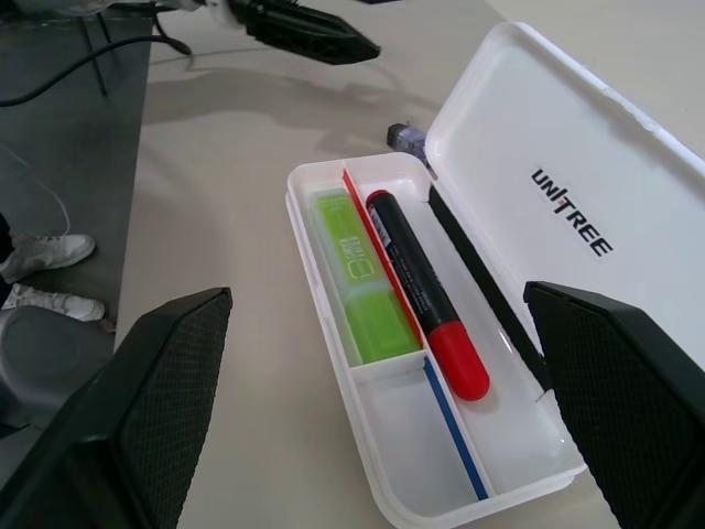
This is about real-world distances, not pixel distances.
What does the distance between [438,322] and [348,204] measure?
0.09 metres

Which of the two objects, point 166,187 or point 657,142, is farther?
point 166,187

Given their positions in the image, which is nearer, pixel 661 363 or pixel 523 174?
pixel 661 363

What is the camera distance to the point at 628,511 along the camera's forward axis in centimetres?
6.7

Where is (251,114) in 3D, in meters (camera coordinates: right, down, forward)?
(-0.071, -0.111, 0.324)

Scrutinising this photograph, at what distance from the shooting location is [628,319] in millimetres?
73

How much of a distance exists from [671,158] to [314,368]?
0.526 feet

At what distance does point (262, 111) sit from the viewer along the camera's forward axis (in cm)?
32.7

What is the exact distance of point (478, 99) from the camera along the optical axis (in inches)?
9.40

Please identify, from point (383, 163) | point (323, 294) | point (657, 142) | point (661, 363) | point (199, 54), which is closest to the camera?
point (661, 363)

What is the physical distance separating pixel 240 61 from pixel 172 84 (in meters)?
0.07

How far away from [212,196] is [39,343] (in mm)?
201

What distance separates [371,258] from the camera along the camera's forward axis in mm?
217

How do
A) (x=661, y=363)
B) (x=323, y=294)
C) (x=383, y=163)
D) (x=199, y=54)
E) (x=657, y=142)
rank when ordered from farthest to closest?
(x=199, y=54)
(x=383, y=163)
(x=323, y=294)
(x=657, y=142)
(x=661, y=363)

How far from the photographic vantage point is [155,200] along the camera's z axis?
26.2 centimetres

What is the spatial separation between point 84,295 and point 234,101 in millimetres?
846

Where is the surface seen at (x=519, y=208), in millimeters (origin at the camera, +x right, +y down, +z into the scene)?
(84, -26, 211)

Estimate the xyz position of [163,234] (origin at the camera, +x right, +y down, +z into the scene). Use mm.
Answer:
(-104, -16, 244)

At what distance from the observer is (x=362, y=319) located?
19.4 centimetres

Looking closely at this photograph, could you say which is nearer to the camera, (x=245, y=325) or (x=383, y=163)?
(x=245, y=325)

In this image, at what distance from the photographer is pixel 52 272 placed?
1.01 meters

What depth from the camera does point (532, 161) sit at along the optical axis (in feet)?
0.67
